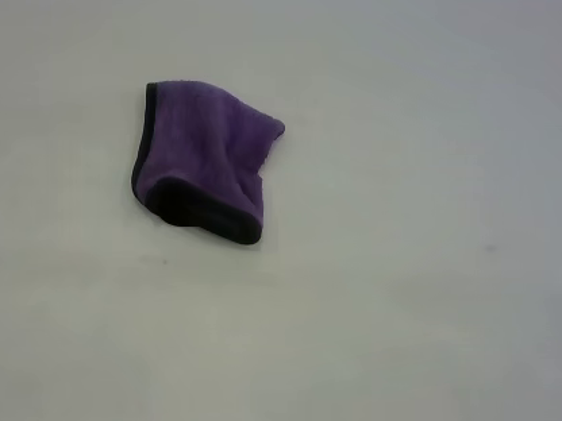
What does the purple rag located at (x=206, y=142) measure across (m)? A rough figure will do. 0.09 m.
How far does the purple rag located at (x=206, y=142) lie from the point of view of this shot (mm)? 588 mm.
